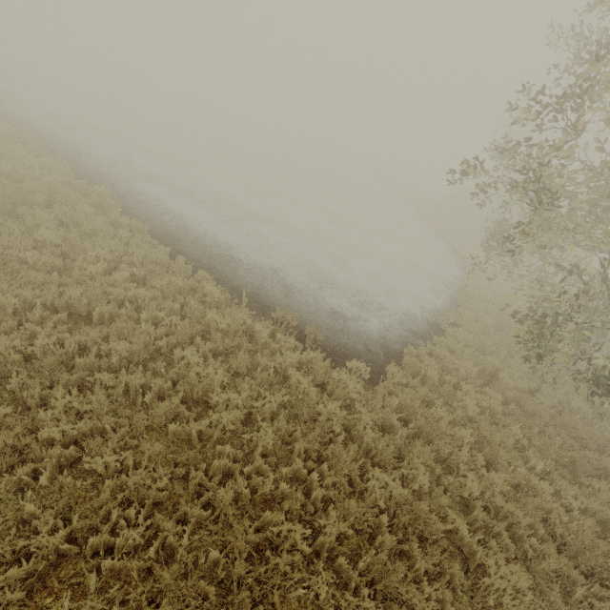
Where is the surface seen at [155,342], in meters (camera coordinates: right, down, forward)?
(-2.83, 0.71, 5.79)

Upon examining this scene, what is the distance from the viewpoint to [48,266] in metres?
6.58

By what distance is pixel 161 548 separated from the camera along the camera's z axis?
144 inches

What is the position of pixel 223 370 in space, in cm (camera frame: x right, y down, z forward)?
(-159, 127, 595)

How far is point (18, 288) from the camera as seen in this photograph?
586 cm

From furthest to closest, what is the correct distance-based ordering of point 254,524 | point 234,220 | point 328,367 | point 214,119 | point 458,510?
point 214,119
point 234,220
point 328,367
point 458,510
point 254,524

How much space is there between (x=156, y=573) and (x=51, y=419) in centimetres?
243

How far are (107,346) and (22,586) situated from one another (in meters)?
3.51

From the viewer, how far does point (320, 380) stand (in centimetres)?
683

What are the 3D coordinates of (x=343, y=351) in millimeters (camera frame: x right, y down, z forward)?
(1017, 1218, 8039)

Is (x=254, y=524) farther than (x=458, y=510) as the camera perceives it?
No

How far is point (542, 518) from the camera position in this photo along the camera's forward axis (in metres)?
5.77

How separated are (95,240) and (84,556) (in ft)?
23.9

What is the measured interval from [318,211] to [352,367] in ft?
50.1

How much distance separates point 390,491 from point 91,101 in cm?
3329

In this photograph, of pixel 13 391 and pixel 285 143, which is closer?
pixel 13 391

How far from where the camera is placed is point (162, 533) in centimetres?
354

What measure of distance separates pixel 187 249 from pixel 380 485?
8450 millimetres

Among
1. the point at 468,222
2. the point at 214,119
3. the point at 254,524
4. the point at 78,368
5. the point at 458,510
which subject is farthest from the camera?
the point at 214,119

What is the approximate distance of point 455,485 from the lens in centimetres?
542

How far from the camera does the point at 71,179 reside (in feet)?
34.2

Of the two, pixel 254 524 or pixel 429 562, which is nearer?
pixel 254 524

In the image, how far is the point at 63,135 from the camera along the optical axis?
14945mm
